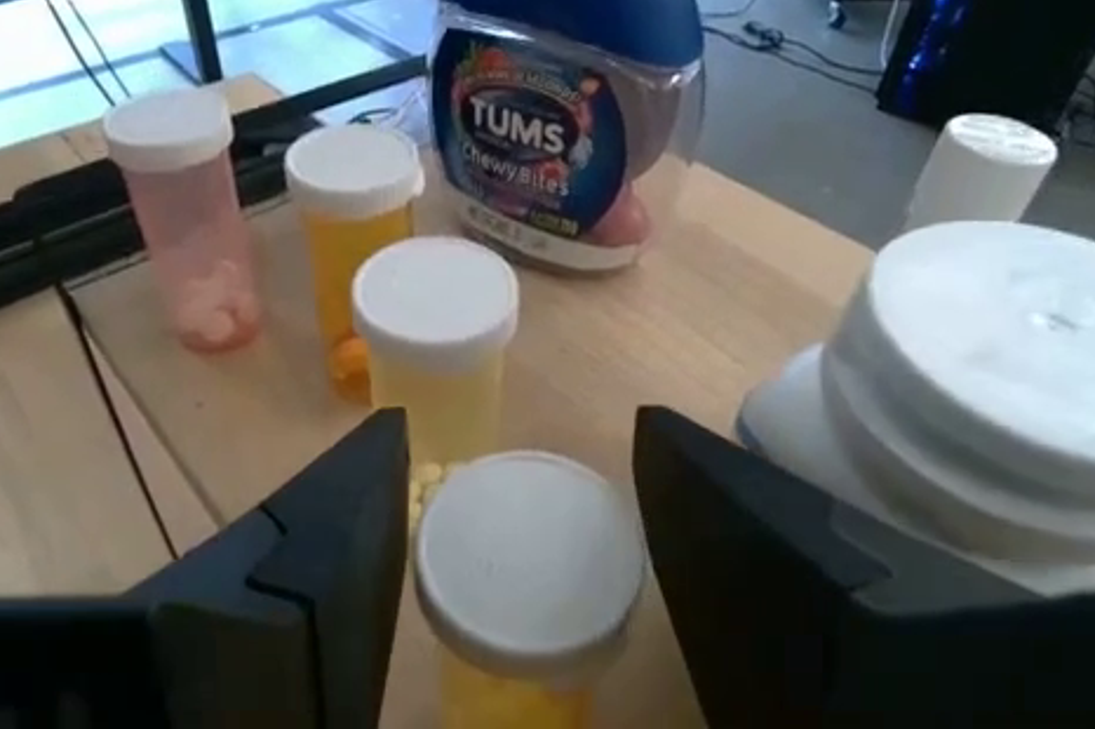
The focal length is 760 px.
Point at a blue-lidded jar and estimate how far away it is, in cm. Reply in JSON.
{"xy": [569, 24], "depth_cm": 16.9}
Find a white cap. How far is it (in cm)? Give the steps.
Location: (527, 539)
Edges: (419, 528), (635, 601)
Span in the image = √((635 - 419)² + (601 - 528)²) = 228 px
Actual span ≈ 2.5 cm
Depth = focal length × actual span / span in the image = 760 × 2.5 / 228 = 8.3 cm
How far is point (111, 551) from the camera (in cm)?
31.3
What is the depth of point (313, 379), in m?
0.188
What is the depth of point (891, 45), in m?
2.525
